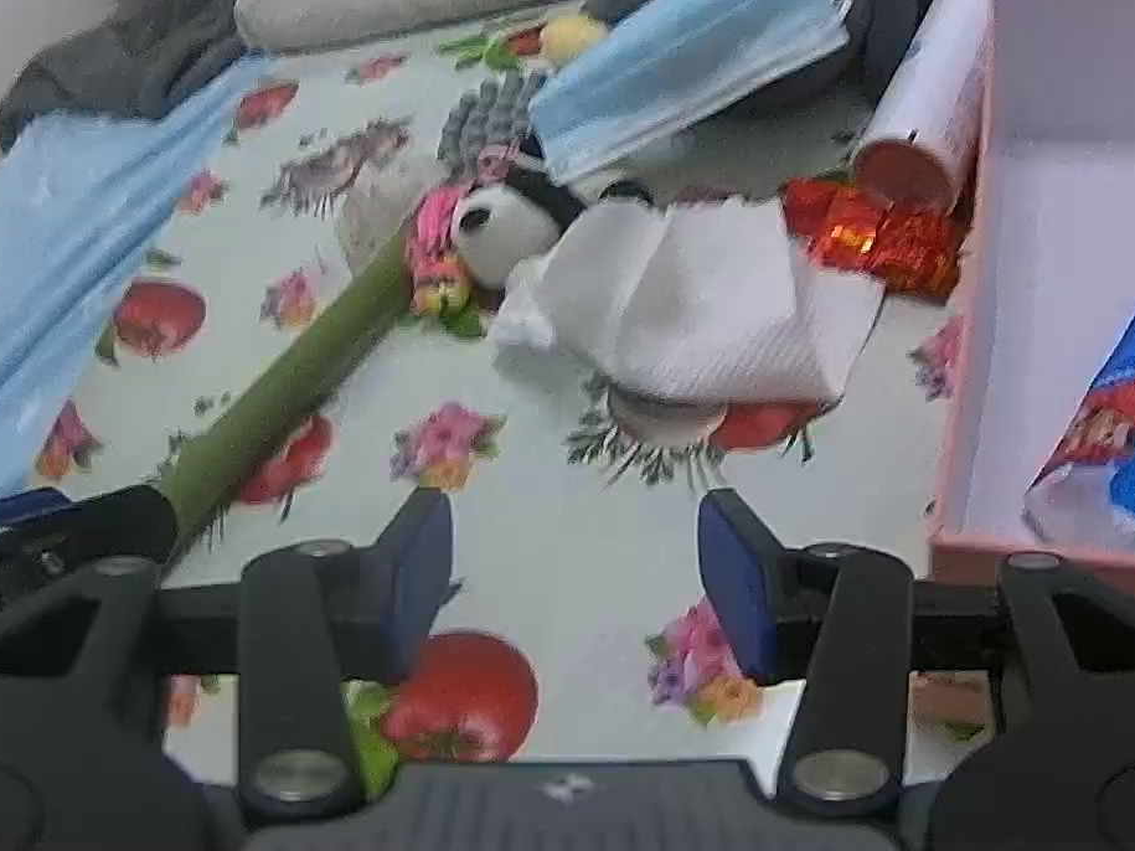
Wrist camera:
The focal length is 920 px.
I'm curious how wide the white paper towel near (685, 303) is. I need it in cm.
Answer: Approximately 9.0cm
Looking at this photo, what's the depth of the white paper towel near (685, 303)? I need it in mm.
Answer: Approximately 417mm
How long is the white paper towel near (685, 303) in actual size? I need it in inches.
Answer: Approximately 7.1in
